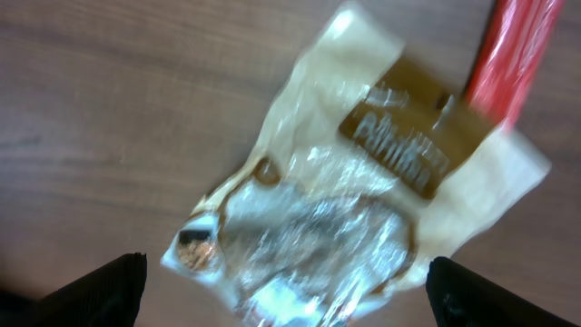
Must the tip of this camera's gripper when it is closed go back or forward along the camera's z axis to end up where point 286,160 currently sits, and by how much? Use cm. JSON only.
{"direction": "forward", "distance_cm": 11.9}

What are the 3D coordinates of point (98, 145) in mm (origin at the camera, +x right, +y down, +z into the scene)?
(-160, -14, 247)

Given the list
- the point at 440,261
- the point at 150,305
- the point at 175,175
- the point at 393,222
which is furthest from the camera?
the point at 150,305

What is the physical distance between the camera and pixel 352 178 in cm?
20.7

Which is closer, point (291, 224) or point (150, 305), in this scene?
point (291, 224)

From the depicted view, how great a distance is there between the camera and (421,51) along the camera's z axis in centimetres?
17.2

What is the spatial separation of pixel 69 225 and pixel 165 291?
115 mm

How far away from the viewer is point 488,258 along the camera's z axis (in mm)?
204

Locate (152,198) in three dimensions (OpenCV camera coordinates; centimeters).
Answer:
(-11.7, 3.1, 25.3)

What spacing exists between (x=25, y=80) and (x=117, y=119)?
3.44 inches

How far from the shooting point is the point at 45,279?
32.5 centimetres

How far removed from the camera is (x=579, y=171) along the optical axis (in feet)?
0.571

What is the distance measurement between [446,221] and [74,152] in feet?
0.997

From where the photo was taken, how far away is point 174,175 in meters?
0.240

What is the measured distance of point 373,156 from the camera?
0.199 metres

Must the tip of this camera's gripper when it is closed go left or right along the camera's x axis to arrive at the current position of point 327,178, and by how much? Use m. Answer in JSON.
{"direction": "right", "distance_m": 0.028}

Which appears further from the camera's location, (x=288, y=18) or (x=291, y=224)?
(x=291, y=224)

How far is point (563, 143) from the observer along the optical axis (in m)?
0.171

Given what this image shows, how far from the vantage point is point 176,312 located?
0.295 meters

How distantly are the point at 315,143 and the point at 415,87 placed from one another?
2.82 inches

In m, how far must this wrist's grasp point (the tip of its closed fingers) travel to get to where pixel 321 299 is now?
0.159

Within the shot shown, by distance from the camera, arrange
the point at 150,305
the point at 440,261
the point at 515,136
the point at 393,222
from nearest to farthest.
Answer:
the point at 440,261, the point at 515,136, the point at 393,222, the point at 150,305

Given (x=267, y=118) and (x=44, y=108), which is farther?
(x=44, y=108)

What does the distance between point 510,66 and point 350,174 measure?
110 mm

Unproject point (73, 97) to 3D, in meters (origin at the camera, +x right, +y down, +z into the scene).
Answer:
(-0.173, -0.052, 0.236)

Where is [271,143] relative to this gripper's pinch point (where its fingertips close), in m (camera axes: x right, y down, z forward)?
(-0.011, -0.048, 0.117)

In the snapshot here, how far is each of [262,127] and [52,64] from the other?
17.8 centimetres
